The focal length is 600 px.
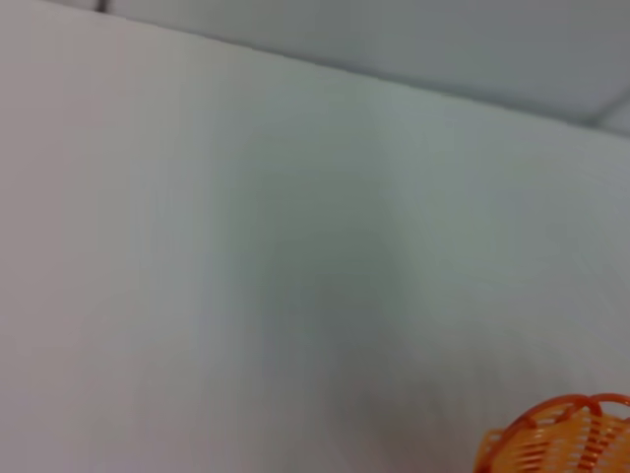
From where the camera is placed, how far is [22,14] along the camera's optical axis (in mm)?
283

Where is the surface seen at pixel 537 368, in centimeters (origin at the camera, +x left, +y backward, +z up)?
(-13.1, -34.6, -7.4)

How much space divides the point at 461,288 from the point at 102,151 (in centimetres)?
20.3

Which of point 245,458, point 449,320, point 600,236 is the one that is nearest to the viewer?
point 245,458

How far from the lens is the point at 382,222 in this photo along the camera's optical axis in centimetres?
33.4

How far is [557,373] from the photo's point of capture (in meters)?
0.352

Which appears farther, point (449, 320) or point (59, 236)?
point (449, 320)

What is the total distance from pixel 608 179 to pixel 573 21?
14.9 centimetres

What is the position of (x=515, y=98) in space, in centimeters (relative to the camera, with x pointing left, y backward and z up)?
(-15.0, -43.9, 10.3)

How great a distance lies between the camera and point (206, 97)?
31.1cm

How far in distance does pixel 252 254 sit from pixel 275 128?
79 millimetres

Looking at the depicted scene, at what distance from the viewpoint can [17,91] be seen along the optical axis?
0.266 metres

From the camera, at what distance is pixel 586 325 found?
38.4cm

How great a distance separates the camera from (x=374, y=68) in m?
0.386

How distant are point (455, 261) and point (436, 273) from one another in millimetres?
18

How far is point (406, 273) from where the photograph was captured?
0.326 metres

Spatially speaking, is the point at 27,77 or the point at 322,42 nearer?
the point at 27,77

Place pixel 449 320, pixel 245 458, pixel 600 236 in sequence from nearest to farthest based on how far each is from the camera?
pixel 245 458 < pixel 449 320 < pixel 600 236

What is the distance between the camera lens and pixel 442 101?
0.409 meters

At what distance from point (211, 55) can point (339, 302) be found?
149 mm

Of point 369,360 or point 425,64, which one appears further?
point 425,64

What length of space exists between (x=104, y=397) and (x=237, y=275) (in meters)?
0.078

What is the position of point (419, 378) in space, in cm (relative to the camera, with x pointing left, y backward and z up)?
(-5.6, -30.2, -7.0)
